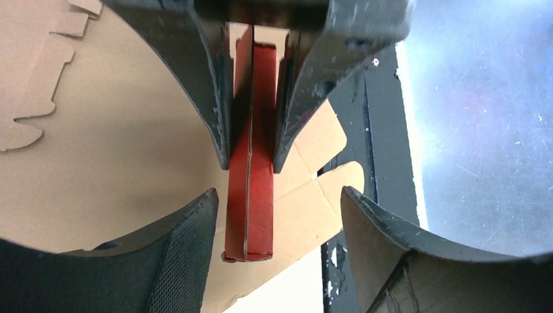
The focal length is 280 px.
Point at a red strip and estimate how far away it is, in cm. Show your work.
Location: (248, 236)
Opposite edges: (247, 261), (261, 43)
Size in the image = √((261 - 247)² + (261 - 43)²) = 218 px
True size ≈ 11.8 cm
Depth = focal length · true size / size in the image = 280 · 11.8 / 218 = 15.2 cm
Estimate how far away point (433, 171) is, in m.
0.337
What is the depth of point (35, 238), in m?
0.205
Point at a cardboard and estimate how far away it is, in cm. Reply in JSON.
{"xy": [120, 164], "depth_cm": 23.5}
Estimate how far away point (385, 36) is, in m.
0.069
